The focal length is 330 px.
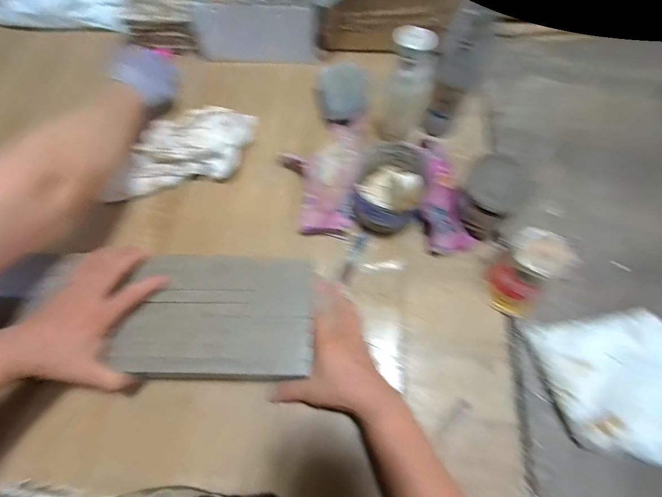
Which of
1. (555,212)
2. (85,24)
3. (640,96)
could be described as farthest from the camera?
(85,24)

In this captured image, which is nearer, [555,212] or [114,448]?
[114,448]

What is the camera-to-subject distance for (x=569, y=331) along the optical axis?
15.73 inches

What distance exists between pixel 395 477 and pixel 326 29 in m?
0.684

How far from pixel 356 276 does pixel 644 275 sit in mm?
388

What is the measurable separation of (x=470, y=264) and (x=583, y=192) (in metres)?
0.256

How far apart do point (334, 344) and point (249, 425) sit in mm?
145

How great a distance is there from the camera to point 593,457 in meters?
0.370

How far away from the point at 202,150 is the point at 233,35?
249mm

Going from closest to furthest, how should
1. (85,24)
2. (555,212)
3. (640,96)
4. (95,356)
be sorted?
(95,356)
(555,212)
(640,96)
(85,24)

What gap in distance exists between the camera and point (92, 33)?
66.6 centimetres

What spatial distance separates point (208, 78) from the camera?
61.0cm

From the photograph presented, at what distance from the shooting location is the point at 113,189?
0.501m

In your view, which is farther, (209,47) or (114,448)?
(209,47)

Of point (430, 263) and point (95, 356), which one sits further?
point (430, 263)

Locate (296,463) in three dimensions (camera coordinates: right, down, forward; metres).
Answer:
(-0.038, 0.240, 0.367)

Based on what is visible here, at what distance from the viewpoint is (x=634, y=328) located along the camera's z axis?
0.384 metres

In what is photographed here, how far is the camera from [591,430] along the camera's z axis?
34.2cm

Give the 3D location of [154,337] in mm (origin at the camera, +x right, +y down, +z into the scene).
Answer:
(-192, 97, 358)

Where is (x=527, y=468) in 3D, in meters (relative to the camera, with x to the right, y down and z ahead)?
(0.216, 0.242, 0.363)

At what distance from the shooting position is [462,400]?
1.255 ft

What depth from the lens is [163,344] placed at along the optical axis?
0.357 m

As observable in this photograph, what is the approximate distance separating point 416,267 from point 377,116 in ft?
0.845
